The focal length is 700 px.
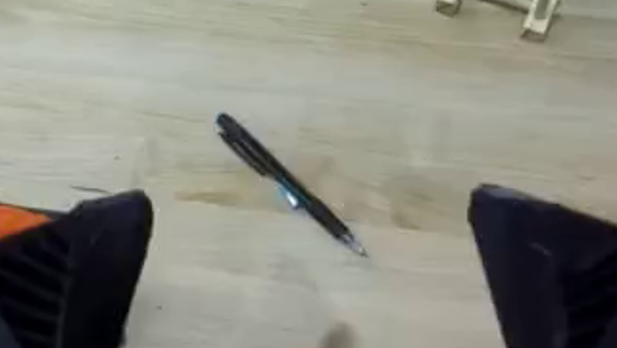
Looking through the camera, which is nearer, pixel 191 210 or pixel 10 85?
pixel 191 210

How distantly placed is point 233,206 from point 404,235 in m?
0.119

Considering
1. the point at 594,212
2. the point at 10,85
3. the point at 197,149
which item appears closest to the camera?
the point at 594,212

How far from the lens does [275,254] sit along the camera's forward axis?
472 millimetres

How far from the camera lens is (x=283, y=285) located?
1.522ft

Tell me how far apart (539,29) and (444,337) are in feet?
0.753

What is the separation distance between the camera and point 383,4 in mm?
540

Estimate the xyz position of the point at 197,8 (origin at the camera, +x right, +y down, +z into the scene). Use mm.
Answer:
(-88, -131, 555)

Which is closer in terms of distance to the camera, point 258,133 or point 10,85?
point 258,133

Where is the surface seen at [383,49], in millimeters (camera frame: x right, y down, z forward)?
(56, -94, 525)

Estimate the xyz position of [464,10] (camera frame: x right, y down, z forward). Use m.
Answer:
(0.118, -0.124, 0.531)

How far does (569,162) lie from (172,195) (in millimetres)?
275

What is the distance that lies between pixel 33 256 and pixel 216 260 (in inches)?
12.73

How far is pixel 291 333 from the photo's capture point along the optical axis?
452 mm

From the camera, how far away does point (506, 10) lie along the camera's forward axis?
1.732 ft

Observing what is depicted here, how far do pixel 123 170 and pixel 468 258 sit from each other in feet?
0.814

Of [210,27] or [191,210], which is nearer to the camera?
[191,210]

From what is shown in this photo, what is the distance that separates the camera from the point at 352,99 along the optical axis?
0.512m

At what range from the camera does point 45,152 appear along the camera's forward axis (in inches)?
20.37

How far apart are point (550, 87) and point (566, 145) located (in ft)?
0.150

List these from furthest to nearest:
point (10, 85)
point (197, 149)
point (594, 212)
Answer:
1. point (10, 85)
2. point (197, 149)
3. point (594, 212)

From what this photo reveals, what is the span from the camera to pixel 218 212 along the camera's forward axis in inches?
19.20

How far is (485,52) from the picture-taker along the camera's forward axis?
51.5 cm
